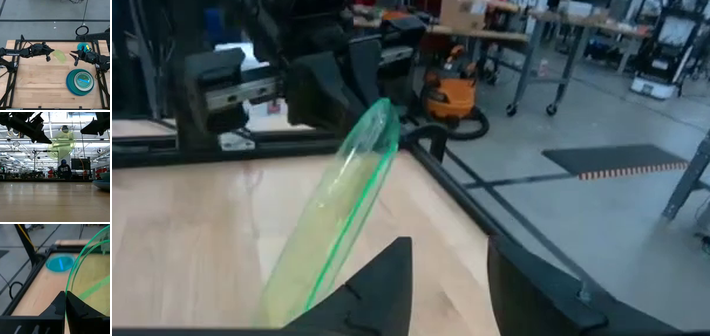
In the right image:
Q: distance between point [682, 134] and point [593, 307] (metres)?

approx. 4.91 m

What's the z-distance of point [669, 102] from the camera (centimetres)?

approx. 519 cm

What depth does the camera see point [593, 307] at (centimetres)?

approx. 6 cm

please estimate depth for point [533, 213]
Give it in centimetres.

approx. 228 cm

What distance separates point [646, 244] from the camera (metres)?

approx. 2.16 m

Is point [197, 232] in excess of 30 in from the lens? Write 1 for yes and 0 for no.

0

